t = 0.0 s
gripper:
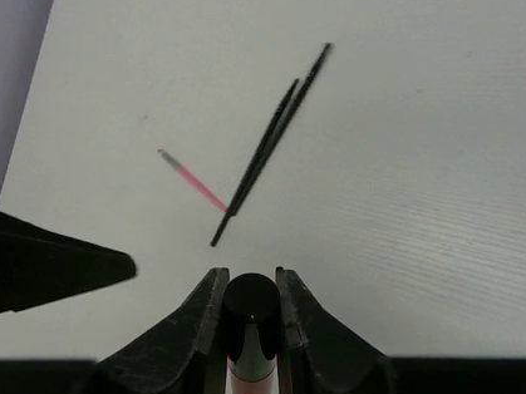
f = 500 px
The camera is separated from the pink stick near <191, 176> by 471 millimeters.
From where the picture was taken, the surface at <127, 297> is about 491 millimeters away.
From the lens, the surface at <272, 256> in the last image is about 397 millimeters away.
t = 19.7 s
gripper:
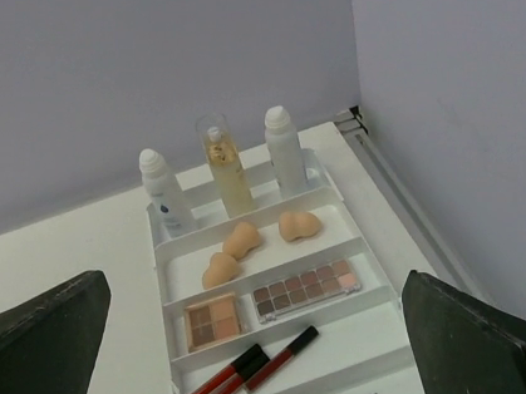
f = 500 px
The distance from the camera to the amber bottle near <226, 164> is 649 millimeters.
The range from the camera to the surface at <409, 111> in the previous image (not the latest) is 353 millimeters.
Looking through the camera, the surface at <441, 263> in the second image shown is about 627 millimeters away.
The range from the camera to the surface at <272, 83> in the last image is 828 millimeters.
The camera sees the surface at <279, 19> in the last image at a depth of 760 millimeters.
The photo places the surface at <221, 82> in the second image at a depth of 803 millimeters.
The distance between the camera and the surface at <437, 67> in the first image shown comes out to 348 millimeters.
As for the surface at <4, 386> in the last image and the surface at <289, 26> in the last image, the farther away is the surface at <289, 26> in the last image.
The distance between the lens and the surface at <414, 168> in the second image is 727 millimeters.
